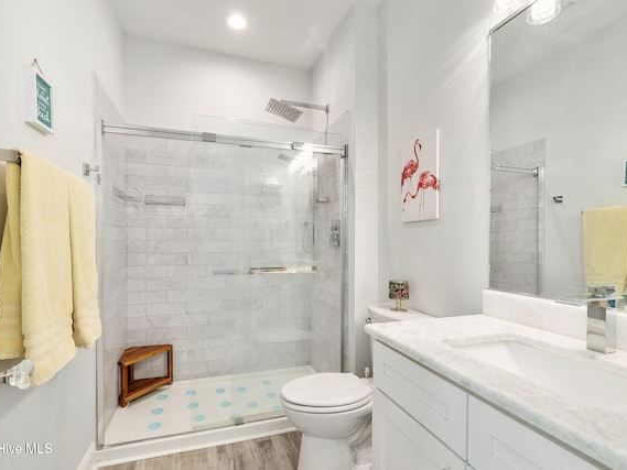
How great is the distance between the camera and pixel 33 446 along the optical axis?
3.57 ft

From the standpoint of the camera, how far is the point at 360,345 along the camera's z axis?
215 centimetres

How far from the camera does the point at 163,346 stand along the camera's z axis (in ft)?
8.24

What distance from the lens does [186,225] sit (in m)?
2.55

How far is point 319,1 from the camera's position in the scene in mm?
2142

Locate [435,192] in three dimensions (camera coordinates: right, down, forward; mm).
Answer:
(656, -232, 1683)

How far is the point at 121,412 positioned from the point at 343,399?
1698mm

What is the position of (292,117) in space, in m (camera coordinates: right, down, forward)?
(-0.20, -1.12, 2.93)

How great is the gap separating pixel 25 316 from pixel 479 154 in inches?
70.1

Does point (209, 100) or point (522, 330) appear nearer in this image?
point (522, 330)

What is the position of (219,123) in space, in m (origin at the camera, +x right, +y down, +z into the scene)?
(-0.70, -0.83, 2.28)

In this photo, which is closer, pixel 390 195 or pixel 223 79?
pixel 390 195

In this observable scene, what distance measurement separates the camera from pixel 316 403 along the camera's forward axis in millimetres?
1458

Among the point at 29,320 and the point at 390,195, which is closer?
the point at 29,320

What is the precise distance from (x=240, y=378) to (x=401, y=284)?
1.29m

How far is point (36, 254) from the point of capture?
2.92 feet

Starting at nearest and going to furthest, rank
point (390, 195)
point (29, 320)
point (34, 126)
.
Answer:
point (29, 320) → point (34, 126) → point (390, 195)

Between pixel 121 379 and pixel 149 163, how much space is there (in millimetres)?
1690

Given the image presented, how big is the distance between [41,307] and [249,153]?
158 centimetres

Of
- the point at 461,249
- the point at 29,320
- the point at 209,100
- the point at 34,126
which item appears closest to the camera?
the point at 29,320

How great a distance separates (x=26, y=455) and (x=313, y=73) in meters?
3.22

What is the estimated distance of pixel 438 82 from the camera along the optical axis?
167 centimetres

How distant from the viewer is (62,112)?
1358 millimetres
